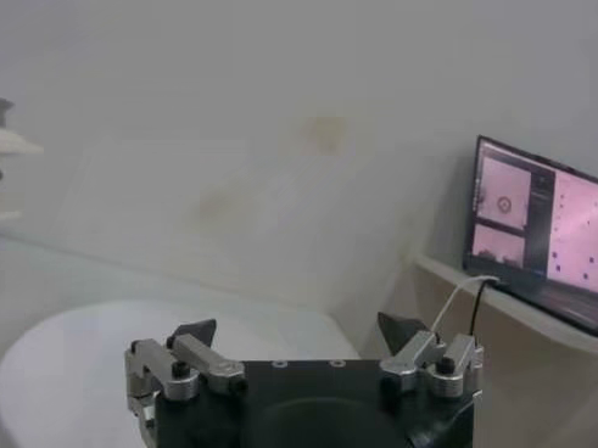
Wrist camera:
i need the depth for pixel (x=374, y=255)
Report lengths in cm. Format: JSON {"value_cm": 79.5}
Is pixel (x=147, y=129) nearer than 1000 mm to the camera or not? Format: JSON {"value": true}
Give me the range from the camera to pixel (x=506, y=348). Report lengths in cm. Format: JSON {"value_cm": 85.3}
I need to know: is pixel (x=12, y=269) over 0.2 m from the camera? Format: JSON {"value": true}
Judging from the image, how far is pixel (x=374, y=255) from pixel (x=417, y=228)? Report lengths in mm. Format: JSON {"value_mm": 102}
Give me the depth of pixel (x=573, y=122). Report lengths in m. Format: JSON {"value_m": 0.861}
